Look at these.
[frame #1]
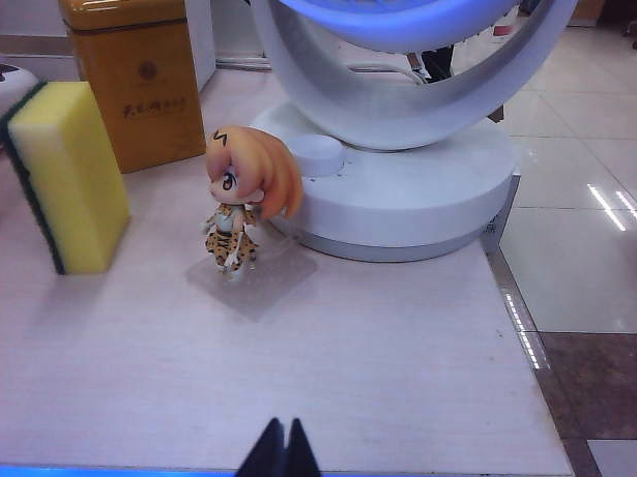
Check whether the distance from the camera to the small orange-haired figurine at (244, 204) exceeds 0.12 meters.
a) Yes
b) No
a) Yes
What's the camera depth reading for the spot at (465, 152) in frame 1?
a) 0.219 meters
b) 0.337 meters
b) 0.337 meters
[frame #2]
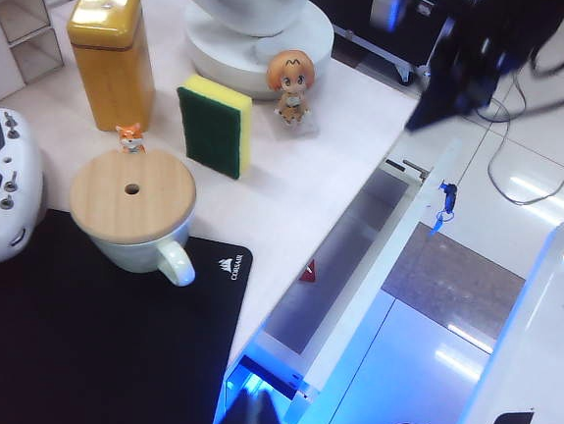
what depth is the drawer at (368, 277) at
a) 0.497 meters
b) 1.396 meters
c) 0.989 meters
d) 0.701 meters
a) 0.497 meters
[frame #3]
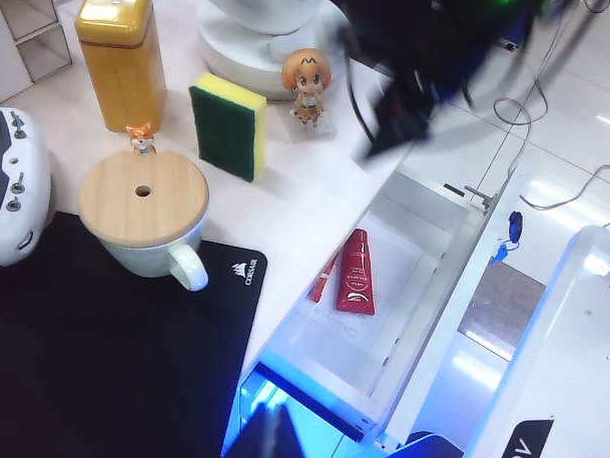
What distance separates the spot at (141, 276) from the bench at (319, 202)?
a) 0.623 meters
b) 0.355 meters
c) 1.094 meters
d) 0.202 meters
d) 0.202 meters
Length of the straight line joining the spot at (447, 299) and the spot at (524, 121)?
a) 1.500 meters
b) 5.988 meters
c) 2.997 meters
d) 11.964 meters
a) 1.500 meters
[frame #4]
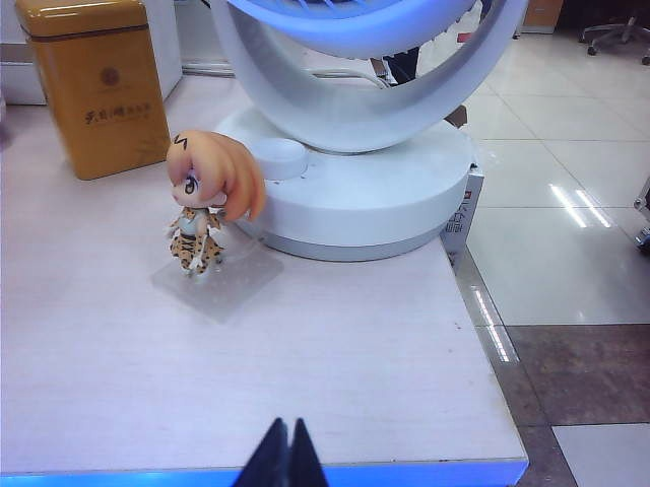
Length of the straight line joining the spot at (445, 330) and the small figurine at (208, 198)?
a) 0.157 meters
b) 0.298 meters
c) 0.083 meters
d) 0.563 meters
a) 0.157 meters
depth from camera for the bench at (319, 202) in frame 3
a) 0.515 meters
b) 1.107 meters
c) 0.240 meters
a) 0.515 meters
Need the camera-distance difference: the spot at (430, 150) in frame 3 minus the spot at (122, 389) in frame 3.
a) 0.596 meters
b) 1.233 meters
b) 1.233 meters
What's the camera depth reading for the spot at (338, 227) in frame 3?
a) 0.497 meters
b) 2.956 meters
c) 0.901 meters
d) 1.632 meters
a) 0.497 meters
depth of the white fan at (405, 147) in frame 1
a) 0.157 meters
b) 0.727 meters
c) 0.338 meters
c) 0.338 meters
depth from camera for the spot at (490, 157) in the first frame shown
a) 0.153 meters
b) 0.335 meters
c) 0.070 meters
b) 0.335 meters
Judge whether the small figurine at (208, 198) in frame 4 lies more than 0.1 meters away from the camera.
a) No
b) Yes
b) Yes
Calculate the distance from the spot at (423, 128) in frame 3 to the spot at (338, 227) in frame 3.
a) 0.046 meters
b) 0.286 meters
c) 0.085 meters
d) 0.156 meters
d) 0.156 meters
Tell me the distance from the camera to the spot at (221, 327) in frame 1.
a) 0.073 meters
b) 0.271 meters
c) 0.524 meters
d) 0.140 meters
b) 0.271 meters
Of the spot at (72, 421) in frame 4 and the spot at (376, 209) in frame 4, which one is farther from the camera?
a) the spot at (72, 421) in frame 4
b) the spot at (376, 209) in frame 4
b) the spot at (376, 209) in frame 4
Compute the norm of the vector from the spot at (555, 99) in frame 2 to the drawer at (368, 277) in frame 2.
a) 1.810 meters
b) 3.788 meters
a) 1.810 meters
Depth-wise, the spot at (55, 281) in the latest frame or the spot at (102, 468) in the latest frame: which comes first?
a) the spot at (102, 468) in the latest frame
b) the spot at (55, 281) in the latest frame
a) the spot at (102, 468) in the latest frame
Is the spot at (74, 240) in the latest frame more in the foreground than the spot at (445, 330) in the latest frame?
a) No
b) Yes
a) No
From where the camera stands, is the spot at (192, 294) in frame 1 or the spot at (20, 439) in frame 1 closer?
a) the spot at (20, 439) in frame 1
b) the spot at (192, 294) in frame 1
a) the spot at (20, 439) in frame 1
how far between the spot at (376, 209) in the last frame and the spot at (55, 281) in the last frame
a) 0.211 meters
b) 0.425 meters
a) 0.211 meters
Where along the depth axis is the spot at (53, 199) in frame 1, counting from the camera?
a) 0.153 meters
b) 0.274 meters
b) 0.274 meters
